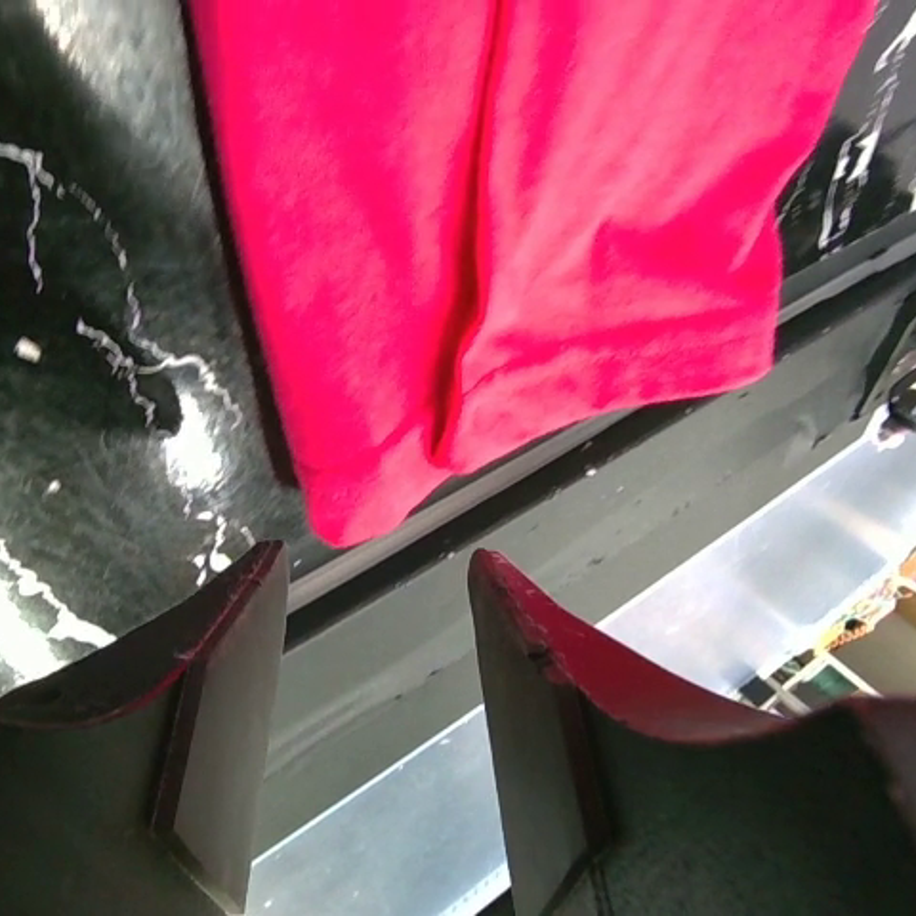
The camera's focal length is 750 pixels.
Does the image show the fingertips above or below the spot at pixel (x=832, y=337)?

Below.

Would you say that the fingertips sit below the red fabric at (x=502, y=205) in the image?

Yes.

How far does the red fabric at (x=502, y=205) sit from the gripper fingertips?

3.0 inches.

